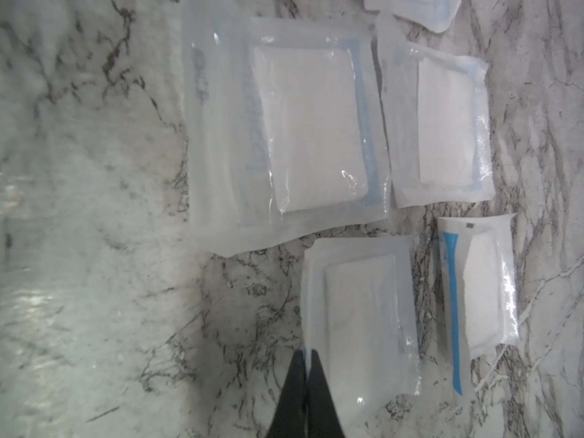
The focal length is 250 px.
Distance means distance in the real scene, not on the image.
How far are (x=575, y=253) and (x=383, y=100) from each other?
27.0 cm

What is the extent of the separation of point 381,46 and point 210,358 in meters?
0.178

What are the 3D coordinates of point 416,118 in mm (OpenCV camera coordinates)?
(78, -59, 152)

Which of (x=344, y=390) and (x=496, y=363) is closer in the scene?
(x=344, y=390)

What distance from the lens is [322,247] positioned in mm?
127

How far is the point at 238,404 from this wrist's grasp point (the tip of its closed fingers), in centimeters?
4.3

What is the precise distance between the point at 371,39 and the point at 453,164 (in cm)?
9.2

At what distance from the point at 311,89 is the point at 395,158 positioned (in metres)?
0.062

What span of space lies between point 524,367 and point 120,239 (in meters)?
0.307

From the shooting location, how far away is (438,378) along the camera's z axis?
16.0 centimetres

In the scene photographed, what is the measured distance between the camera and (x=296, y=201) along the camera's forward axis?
12.3 cm

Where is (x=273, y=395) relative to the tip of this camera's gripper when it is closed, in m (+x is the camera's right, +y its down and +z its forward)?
(-0.012, 0.028, 0.024)

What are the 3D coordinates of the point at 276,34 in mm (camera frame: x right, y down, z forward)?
(-7, -83, 120)

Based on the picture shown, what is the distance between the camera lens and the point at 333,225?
0.131 metres

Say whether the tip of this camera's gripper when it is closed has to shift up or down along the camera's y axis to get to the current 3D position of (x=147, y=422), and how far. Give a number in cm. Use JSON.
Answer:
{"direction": "down", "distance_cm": 2.4}

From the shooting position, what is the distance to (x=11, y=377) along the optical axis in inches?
3.35

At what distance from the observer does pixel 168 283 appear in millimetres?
103

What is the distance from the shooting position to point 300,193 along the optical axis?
124 millimetres

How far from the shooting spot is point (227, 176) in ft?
0.365

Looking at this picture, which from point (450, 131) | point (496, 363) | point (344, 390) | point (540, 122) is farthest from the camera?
point (540, 122)

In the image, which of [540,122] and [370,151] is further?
[540,122]

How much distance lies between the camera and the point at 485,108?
17.8cm

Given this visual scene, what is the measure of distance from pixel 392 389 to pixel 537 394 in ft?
0.594

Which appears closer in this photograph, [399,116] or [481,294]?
[399,116]

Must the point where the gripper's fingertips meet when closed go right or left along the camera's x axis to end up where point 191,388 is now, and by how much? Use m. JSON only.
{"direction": "left", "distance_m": 0.046}

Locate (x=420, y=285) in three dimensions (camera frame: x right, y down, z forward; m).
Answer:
(0.084, 0.040, 0.156)

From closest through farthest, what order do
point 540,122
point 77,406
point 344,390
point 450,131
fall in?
point 77,406 < point 344,390 < point 450,131 < point 540,122
